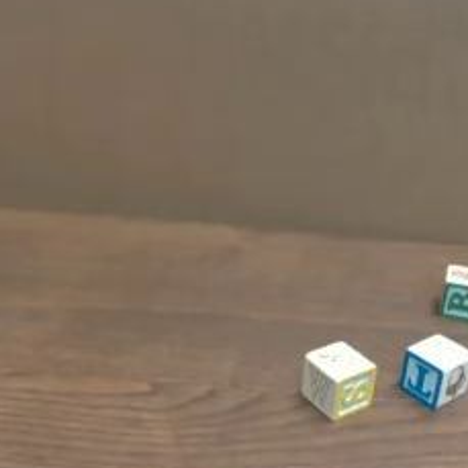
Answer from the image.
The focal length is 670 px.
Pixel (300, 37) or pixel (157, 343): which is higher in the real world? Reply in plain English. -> Pixel (300, 37) is higher.
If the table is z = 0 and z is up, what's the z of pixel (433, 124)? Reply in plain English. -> It's 10.7 cm up.
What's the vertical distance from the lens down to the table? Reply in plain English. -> It's 24.4 cm up.
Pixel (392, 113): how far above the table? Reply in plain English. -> Its height is 11.2 cm.
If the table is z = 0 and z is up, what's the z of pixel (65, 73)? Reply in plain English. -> Its height is 12.1 cm.
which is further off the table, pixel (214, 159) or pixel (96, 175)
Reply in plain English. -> Pixel (214, 159) is higher.
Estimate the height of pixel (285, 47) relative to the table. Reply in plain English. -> Its height is 15.8 cm.
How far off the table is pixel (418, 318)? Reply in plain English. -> Its height is 0.0 cm.
